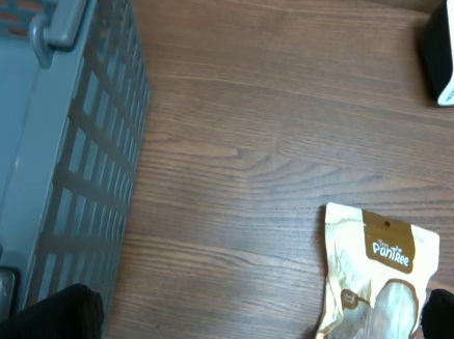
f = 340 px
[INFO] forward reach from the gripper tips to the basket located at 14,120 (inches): 12.0
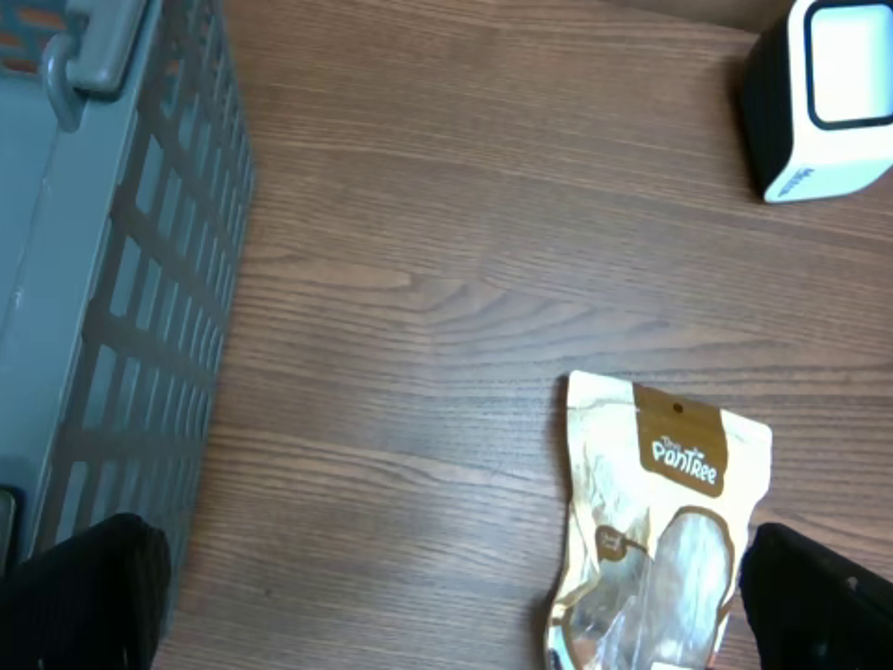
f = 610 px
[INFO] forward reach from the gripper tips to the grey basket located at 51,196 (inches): 3.4
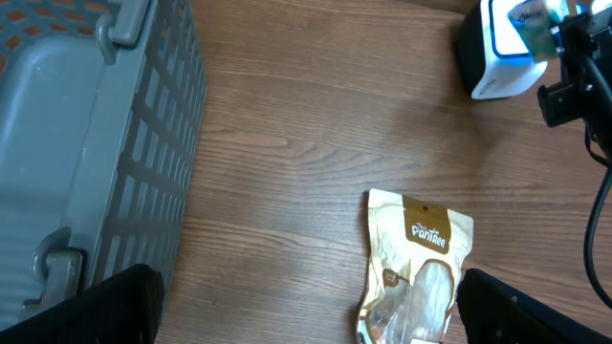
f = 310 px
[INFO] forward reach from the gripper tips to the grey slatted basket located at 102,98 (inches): 3.4
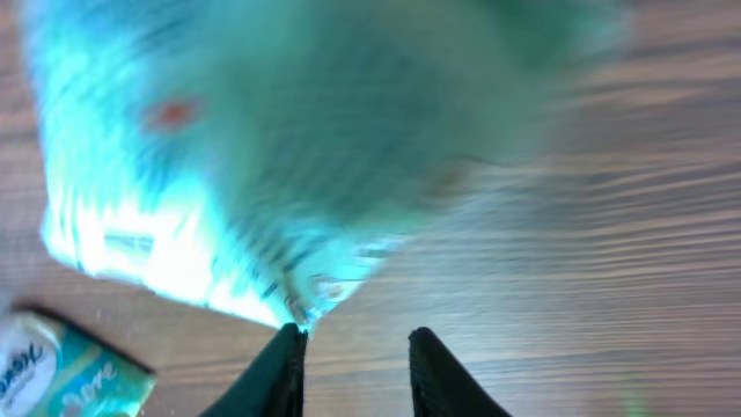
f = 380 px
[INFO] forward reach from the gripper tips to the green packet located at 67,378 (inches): 1.7
